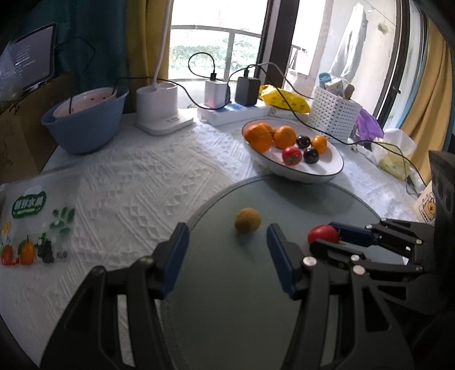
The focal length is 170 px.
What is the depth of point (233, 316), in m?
0.107
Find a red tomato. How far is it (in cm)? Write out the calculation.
Pixel: (291, 156)
Endpoints: (289, 146), (294, 165)
Size in the image = √((294 − 289)² + (165 − 146)²) = 20 px
Physical size ≈ 2.7 cm
Depth = focal length × physical size ÷ size in the image = 170 × 2.7 ÷ 20 = 23.0 cm
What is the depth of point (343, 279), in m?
0.061
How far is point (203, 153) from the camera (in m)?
0.257
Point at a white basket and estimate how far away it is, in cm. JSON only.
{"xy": [334, 114], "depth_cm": 30.6}
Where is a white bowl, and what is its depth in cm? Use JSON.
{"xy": [330, 163], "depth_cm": 25.9}
